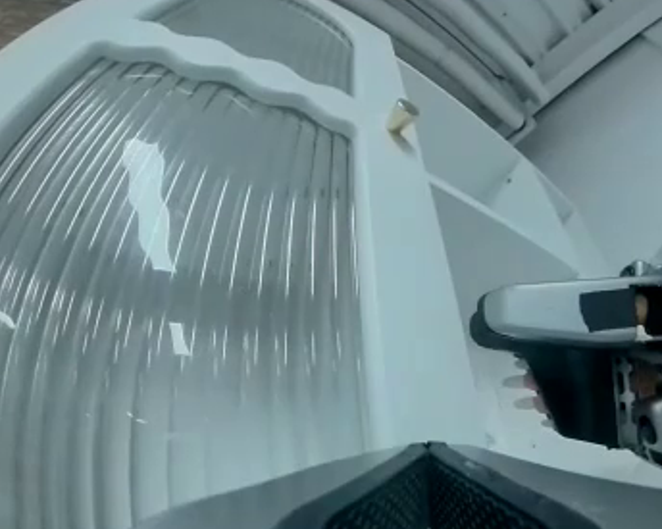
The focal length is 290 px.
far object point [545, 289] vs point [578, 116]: point [578, 116]
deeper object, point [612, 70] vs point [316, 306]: point [612, 70]
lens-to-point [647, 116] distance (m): 0.651
